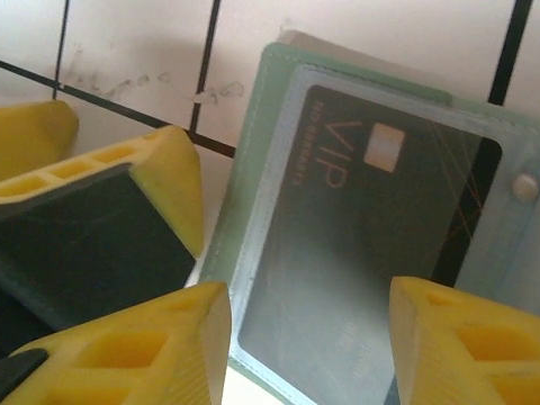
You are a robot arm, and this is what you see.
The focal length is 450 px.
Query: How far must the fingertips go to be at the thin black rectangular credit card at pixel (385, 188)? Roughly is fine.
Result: Approximately 39 mm.
